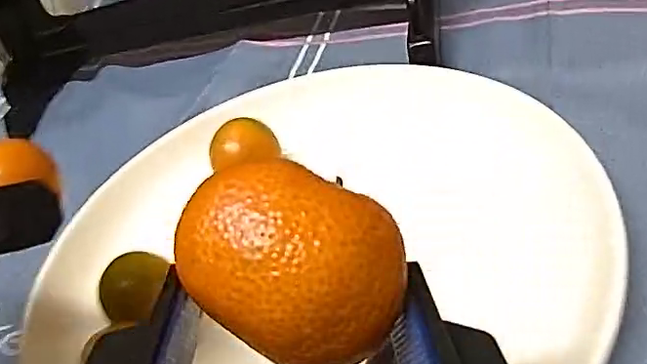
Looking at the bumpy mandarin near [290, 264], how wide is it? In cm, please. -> 4.4
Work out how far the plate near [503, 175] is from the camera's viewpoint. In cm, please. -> 24.9
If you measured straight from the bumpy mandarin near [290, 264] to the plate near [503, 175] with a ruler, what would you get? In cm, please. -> 17.7
